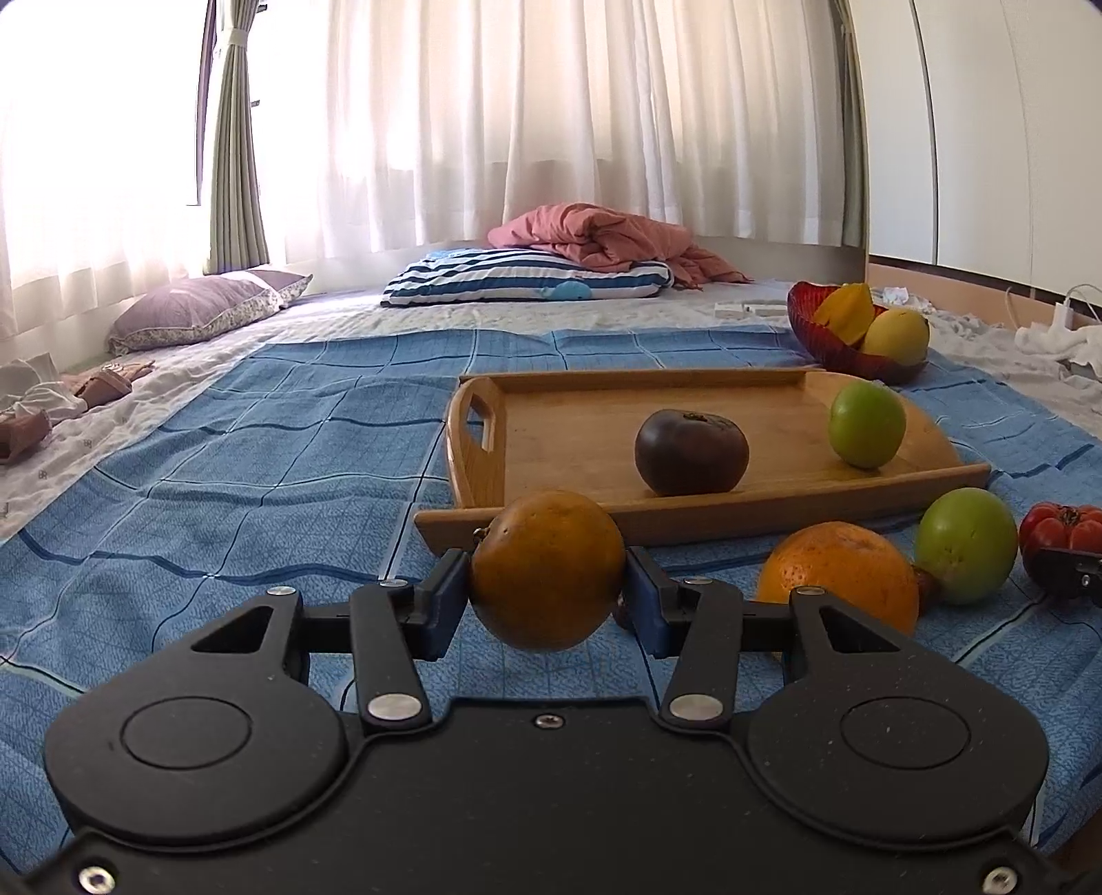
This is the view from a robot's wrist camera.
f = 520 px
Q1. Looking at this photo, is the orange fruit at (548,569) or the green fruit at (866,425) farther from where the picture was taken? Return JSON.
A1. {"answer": "green fruit"}

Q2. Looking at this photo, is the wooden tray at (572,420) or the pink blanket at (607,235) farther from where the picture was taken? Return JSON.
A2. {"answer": "pink blanket"}

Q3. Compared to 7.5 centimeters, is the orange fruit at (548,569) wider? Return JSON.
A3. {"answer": false}

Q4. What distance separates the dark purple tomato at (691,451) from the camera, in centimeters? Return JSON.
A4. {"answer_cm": 27.0}

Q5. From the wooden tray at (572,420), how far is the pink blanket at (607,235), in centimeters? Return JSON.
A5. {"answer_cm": 92.4}

